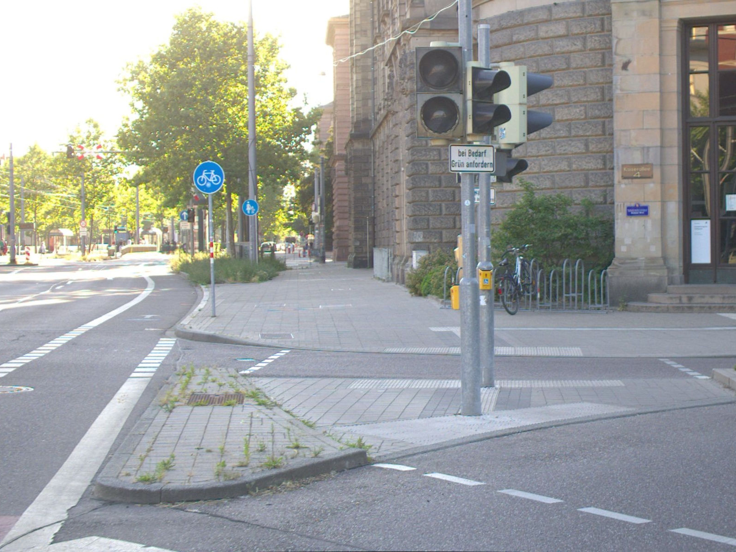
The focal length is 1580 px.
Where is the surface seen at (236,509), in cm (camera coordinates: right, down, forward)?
(-73, 129, 879)

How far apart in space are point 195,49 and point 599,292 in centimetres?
4307

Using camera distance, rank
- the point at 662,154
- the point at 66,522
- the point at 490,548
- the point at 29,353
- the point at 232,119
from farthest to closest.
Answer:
the point at 232,119
the point at 662,154
the point at 29,353
the point at 66,522
the point at 490,548

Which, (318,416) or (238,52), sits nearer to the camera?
(318,416)

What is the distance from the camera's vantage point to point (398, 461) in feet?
35.2

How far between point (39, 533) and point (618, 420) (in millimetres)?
6067

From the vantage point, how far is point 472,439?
1186 cm

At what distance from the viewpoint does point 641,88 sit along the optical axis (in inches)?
1182

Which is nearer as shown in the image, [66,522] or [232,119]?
[66,522]

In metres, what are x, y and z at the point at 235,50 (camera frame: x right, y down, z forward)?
(-6.00, -10.12, 71.15)

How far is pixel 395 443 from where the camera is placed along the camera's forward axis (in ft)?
38.3

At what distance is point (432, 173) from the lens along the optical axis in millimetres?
39766

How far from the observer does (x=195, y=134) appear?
7173cm

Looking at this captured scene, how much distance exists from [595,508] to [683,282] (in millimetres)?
21381

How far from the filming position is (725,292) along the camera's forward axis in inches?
1144

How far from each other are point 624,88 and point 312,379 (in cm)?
1619

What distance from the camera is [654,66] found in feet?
98.0

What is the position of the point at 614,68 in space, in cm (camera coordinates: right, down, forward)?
(497, -416, 3177)

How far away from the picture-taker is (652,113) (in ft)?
98.2

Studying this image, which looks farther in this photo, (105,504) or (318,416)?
(318,416)

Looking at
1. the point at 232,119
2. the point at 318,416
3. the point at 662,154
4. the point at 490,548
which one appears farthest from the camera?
the point at 232,119

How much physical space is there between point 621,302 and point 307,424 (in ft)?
59.6

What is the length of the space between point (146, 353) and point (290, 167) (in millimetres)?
51646
